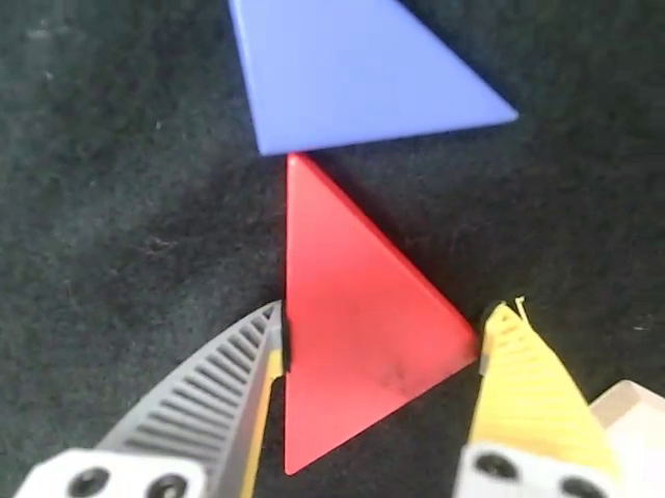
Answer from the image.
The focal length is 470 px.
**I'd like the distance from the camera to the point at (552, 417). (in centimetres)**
Close to 8.6 centimetres.

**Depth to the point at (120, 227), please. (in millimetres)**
Looks like 104 millimetres.

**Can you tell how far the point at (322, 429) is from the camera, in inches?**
Estimated at 5.0 inches.

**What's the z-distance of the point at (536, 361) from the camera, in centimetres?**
Roughly 9.9 centimetres.

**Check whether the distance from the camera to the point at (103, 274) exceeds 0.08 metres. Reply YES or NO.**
YES

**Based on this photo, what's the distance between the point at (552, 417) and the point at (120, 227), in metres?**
About 0.095 metres apart.

